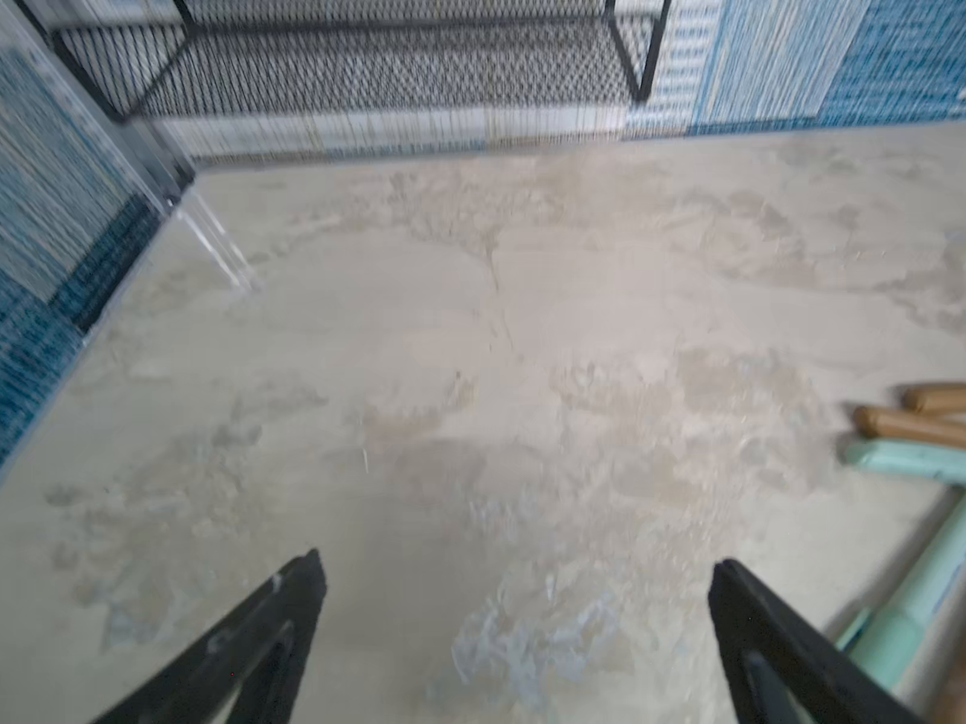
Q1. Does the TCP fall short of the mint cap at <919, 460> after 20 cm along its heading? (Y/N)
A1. N

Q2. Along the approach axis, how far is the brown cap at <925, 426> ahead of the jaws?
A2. Around 3.8 in forward.

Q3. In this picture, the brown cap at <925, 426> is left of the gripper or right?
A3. The brown cap at <925, 426>? right.

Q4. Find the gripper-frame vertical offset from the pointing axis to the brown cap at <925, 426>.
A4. Go 1.3 in down.

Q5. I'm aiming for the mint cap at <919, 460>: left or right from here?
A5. Pretty sure it's right.

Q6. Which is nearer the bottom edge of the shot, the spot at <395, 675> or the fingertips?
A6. The spot at <395, 675> is closer to the bottom edge than the fingertips.

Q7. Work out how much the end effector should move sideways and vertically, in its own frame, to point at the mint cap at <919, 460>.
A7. It's 7.4 in right and 1.5 in down.

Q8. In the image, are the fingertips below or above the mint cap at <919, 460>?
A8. In the image, the fingertips are below the mint cap at <919, 460>.

